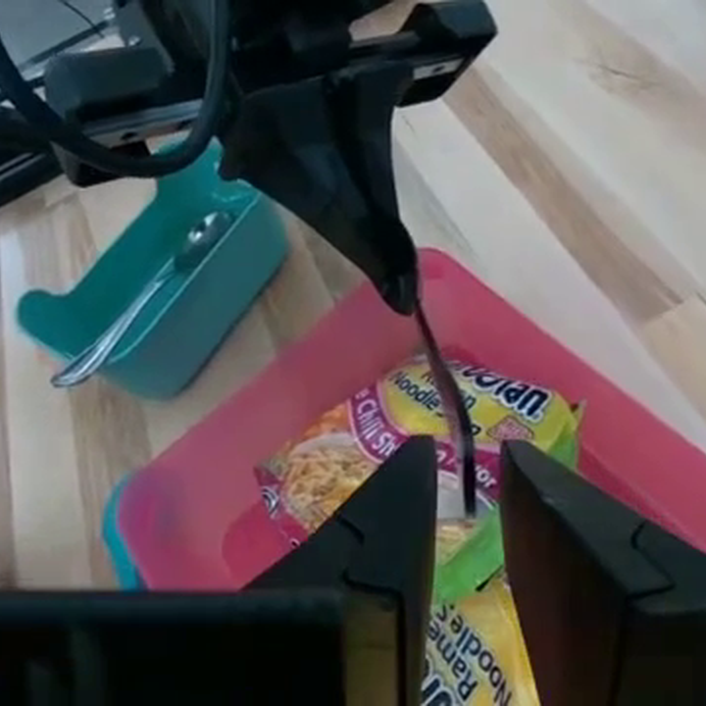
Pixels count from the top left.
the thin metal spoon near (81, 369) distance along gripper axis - 20.2 centimeters.
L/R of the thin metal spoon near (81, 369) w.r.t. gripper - Left.
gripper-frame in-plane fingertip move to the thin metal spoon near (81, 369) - Left 17.7 centimeters, then down 6.3 centimeters.
